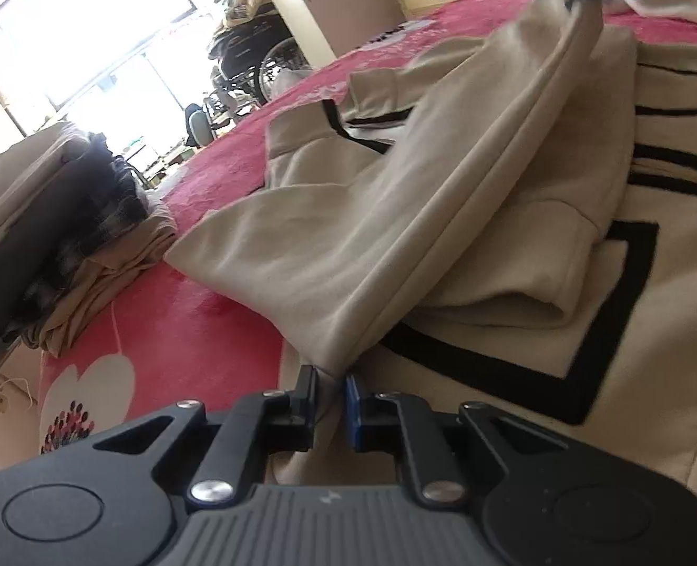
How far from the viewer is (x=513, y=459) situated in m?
0.068

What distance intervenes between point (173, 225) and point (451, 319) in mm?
346

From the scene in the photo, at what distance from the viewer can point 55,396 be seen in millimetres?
315

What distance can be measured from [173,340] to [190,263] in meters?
0.061

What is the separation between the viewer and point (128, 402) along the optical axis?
0.247 meters

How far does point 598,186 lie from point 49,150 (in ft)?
1.768

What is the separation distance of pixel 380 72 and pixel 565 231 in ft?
1.206

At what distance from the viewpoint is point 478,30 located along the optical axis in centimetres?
54.2

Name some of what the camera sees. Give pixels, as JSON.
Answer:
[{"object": "beige garment", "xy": [457, 178]}]

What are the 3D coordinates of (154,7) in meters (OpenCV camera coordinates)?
(-1.537, -2.254, 2.318)

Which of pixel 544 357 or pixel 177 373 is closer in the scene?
pixel 544 357

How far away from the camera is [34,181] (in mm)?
326

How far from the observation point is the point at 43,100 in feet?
6.887

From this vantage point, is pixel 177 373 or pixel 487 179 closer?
pixel 487 179

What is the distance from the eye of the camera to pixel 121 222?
0.369 metres

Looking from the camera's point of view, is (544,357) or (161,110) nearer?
(544,357)

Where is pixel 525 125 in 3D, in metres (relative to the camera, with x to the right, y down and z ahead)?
(0.081, -0.071, 0.156)

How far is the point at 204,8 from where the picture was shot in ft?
8.016
